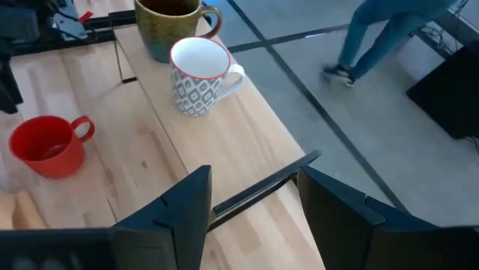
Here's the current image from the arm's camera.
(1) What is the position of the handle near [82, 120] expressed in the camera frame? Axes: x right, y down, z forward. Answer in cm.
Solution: (-30.7, -2.9, 47.2)
